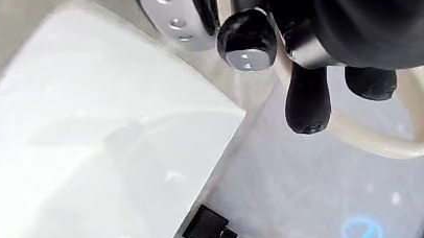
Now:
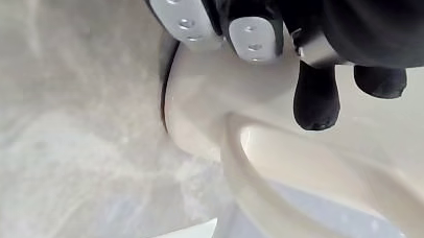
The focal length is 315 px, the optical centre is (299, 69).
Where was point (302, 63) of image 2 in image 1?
on the gripper
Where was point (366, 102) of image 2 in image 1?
hidden
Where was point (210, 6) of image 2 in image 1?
on the gripper
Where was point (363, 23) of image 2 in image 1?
on the gripper
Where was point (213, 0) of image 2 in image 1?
on the gripper
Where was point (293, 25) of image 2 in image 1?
on the gripper
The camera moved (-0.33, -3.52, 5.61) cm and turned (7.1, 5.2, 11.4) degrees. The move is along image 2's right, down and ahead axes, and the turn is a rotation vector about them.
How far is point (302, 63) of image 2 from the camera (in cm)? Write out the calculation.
Same point in image 1: it moves with the camera, so can't triangulate
Depth ~ 11.6 cm
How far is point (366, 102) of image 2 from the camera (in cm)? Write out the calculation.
Same point in image 1: hidden, so can't triangulate
Depth ~ 14.6 cm
